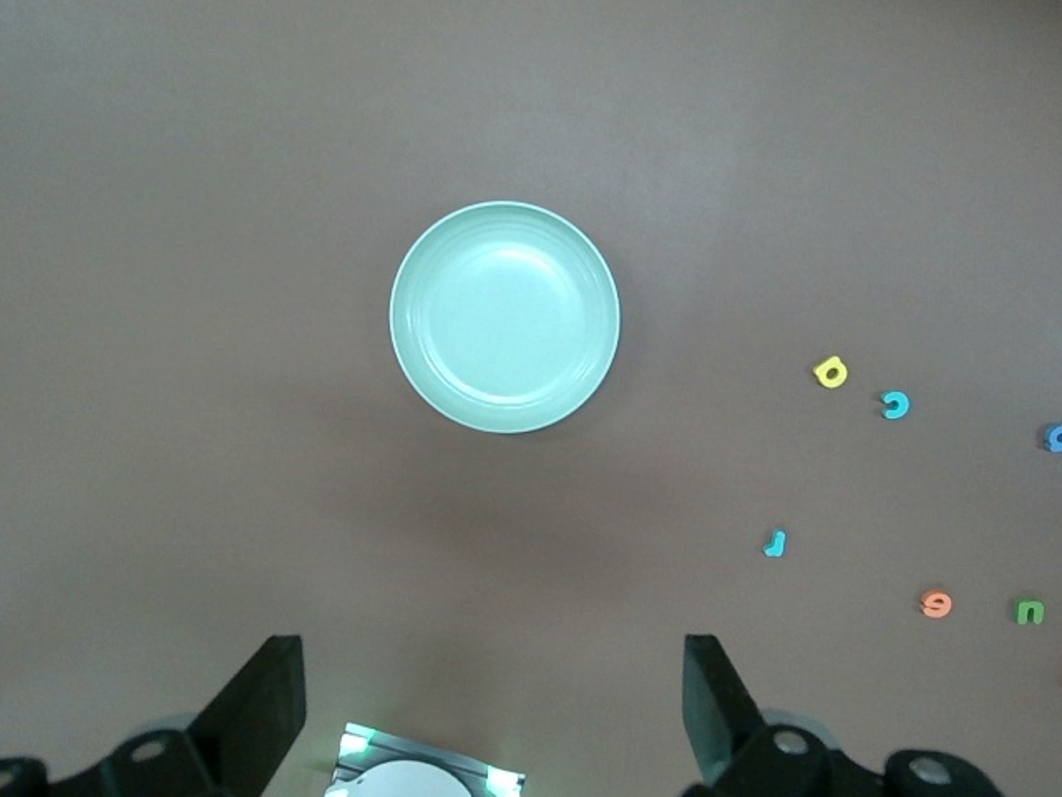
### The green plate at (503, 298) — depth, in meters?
The green plate at (503, 298) sits about 0.566 meters away.

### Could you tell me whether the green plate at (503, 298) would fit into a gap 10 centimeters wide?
Nope

